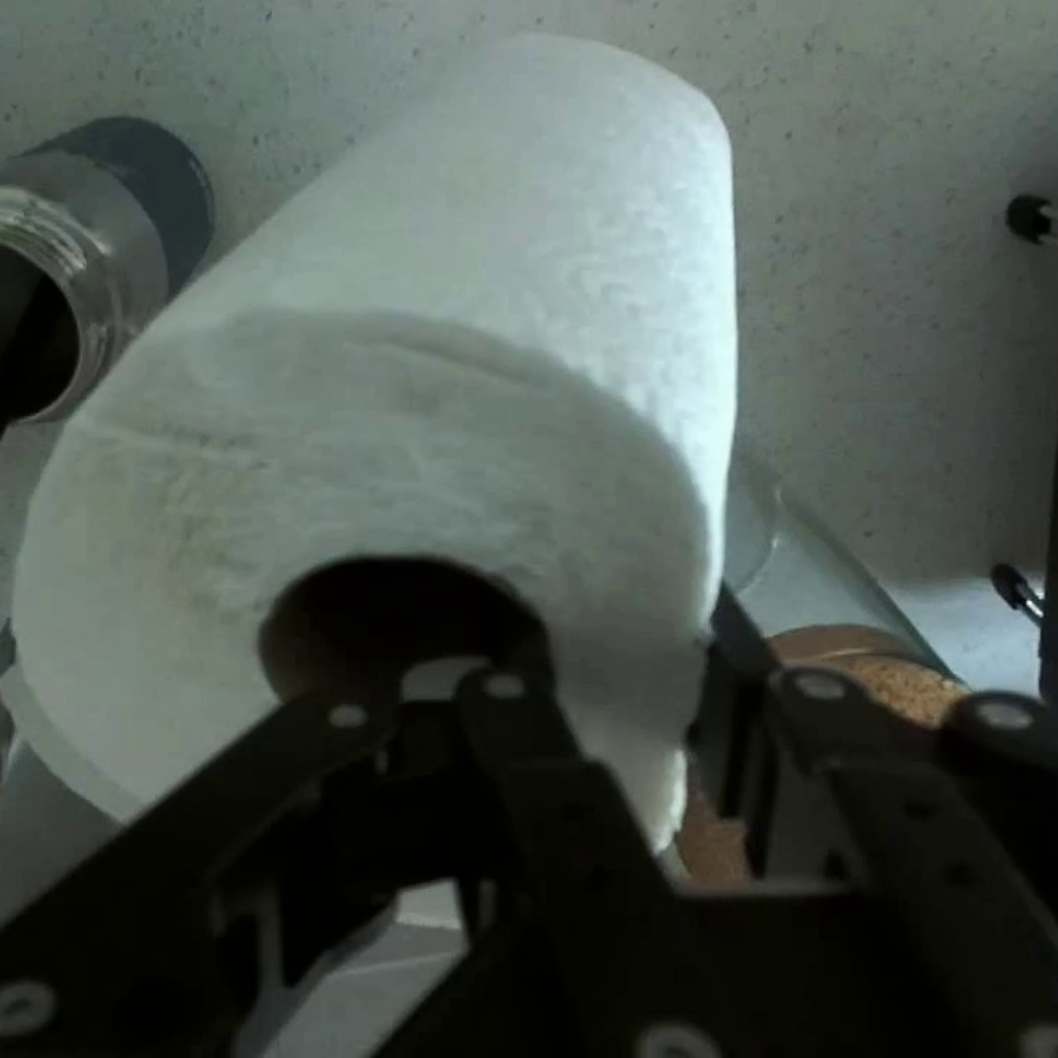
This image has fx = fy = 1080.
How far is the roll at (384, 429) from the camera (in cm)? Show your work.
True size ≈ 8.9 cm
Endpoints: (78, 410), (731, 451)
Size in the image = √((731 - 78)² + (451 - 410)²) = 654 px
Depth = focal length · true size / size in the image = 1080 · 8.9 / 654 = 14.7 cm
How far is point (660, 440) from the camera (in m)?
0.137
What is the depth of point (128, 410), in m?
0.142
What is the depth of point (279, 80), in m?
0.454
